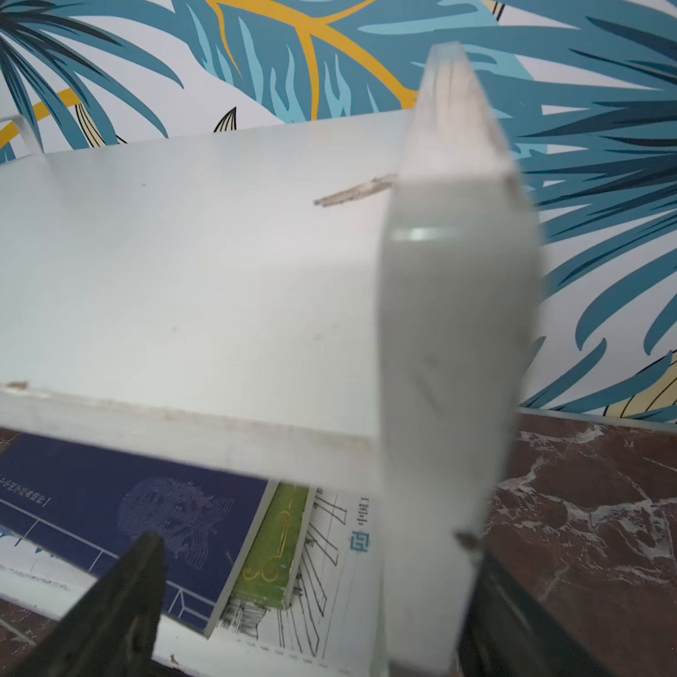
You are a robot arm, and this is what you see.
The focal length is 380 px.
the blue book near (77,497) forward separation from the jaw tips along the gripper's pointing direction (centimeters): 9.0
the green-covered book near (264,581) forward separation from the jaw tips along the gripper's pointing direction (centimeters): 4.8
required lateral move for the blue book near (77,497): left
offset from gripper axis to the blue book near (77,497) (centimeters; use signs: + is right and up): [-12.9, -8.6]
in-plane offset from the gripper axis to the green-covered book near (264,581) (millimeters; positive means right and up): [-19, -88]
